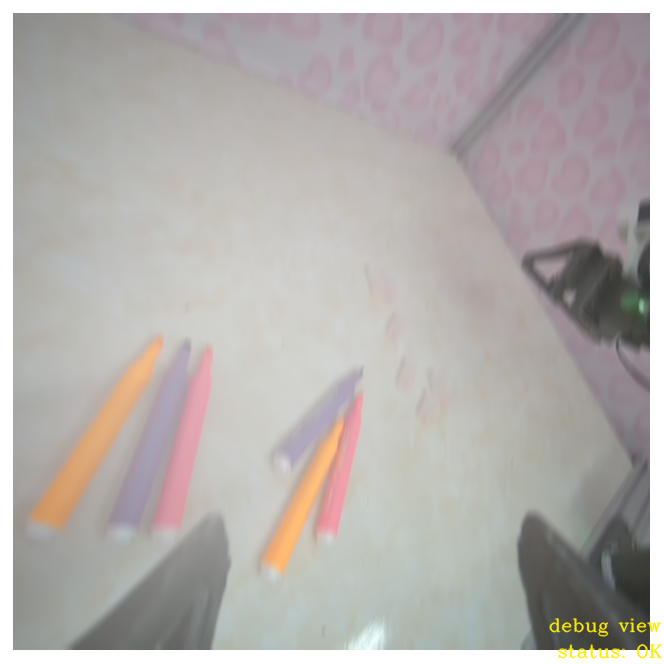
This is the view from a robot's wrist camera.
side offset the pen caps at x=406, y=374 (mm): right: 44
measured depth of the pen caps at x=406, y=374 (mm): 397
